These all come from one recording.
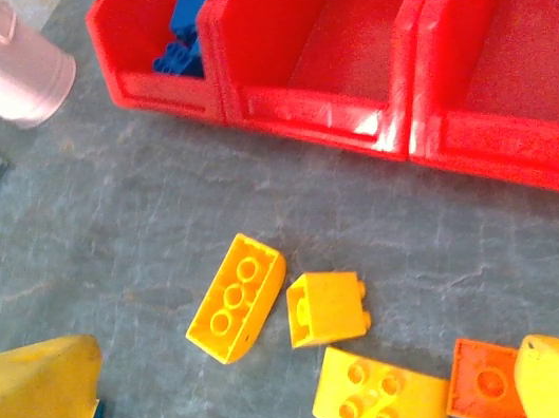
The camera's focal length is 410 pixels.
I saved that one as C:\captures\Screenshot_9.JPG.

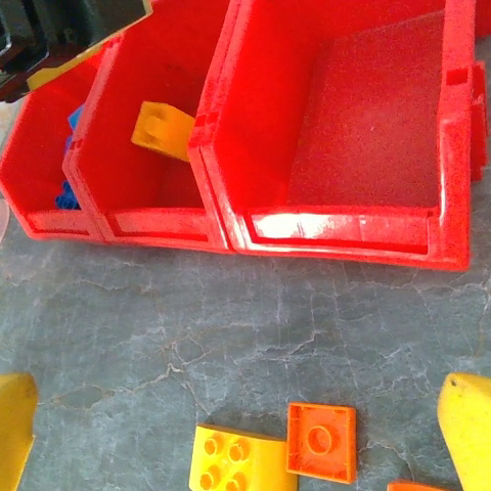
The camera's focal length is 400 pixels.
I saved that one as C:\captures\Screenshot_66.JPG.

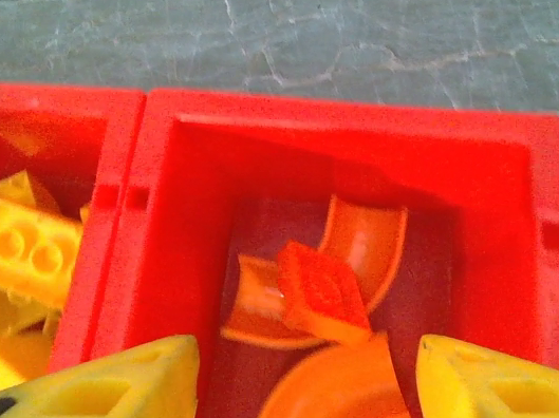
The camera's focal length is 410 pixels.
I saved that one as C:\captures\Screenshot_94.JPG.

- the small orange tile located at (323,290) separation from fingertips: 2.2 in
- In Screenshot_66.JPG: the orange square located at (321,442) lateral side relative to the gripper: Right
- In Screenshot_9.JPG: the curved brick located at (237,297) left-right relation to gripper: Left
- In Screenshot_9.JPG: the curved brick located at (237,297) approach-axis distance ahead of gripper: 4.6 in
